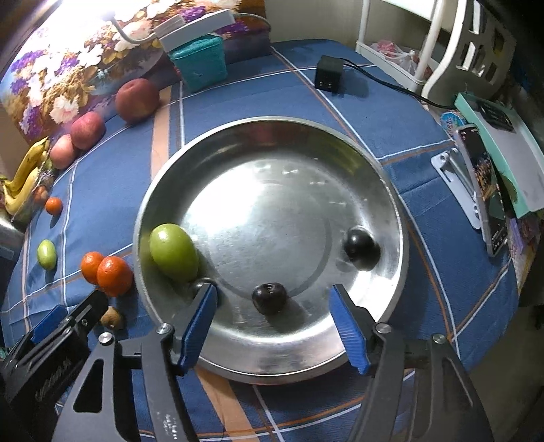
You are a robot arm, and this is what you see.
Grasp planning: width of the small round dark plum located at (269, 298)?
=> My estimate is 1.0 inches.
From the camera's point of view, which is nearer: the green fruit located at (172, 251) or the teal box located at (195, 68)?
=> It's the green fruit.
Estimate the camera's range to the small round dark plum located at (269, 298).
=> Depth: 5.8 inches.
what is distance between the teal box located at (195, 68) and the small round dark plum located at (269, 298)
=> Close to 13.0 inches.
